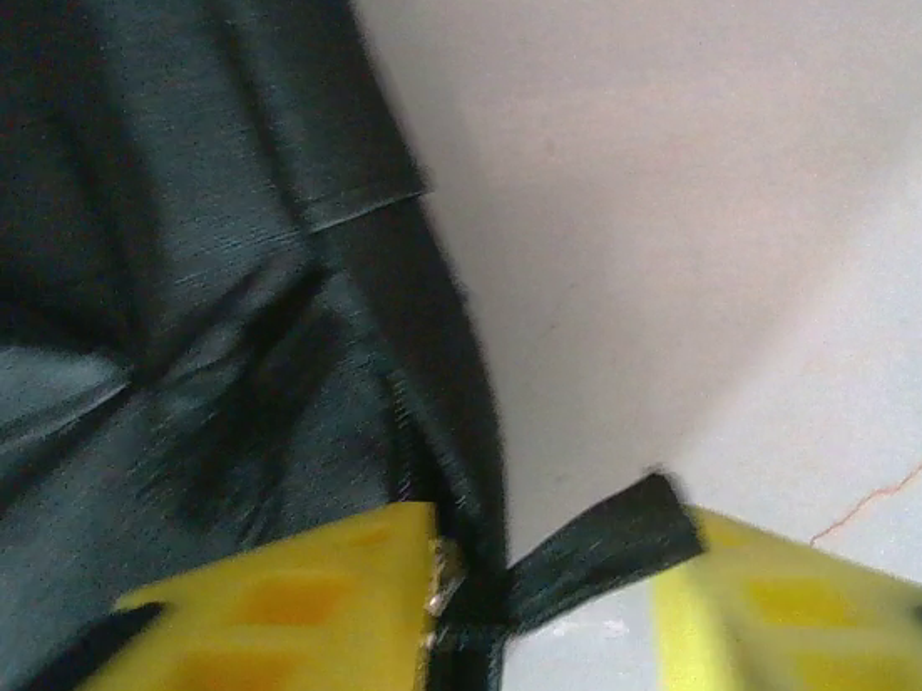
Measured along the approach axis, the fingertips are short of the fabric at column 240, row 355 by 7.3 centimetres.
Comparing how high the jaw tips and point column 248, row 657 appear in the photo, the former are higher.
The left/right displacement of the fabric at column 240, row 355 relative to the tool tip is 7.6 centimetres to the left.
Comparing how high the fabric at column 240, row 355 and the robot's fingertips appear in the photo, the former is higher.
